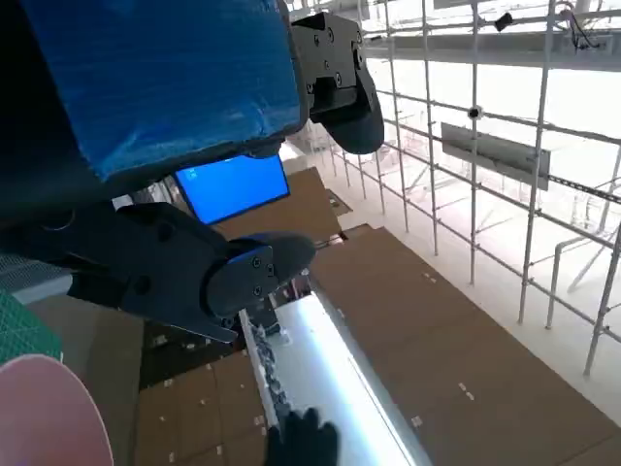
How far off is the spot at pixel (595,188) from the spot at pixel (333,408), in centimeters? From the spot at pixel (333,408) to the spot at pixel (595,188) it is 226.0cm.
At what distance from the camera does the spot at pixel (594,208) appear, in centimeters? The spot at pixel (594,208) lies at roughly 260.8cm from the camera.
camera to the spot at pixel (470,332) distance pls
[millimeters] Measured from the camera, the spot at pixel (470,332) is 2367mm away.
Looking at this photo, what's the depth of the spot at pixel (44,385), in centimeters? The camera is separated from the spot at pixel (44,385) by 29.8cm.
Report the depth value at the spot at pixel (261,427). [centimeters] The spot at pixel (261,427) lies at roughly 216.6cm from the camera.
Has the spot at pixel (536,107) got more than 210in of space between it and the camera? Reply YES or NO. NO
